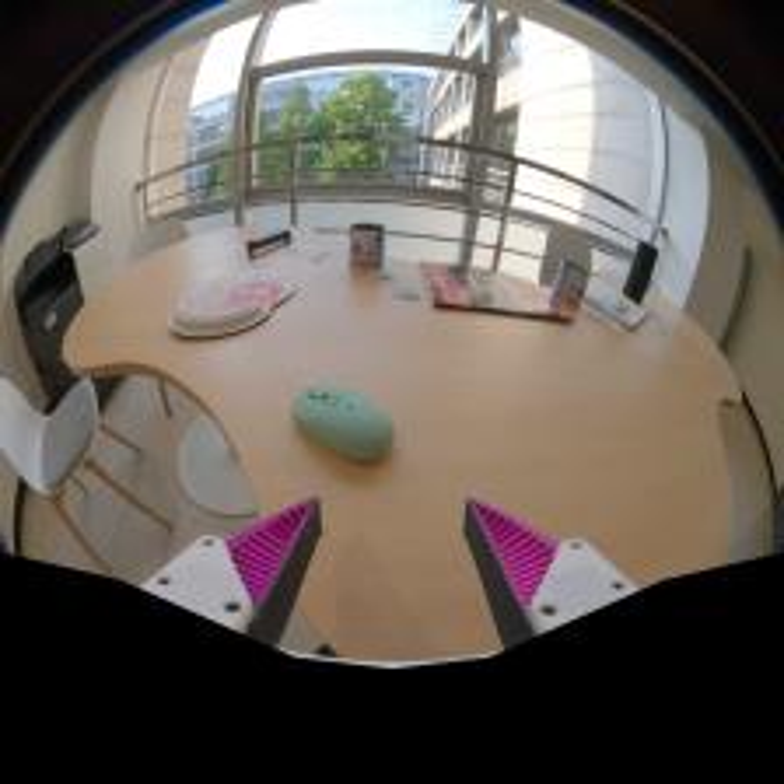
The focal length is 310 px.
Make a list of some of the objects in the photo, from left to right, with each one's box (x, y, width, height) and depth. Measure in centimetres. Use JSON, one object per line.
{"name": "pink white mouse pad", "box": [168, 270, 126, 66], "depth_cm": 43.3}
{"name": "black stapler", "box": [245, 228, 45, 31], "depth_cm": 66.1}
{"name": "green computer mouse", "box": [290, 385, 106, 77], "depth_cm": 25.7}
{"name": "printed mug", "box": [350, 224, 35, 46], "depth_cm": 52.6}
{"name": "red magazine", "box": [420, 262, 154, 60], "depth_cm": 53.2}
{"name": "white chair", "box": [539, 224, 53, 63], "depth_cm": 129.3}

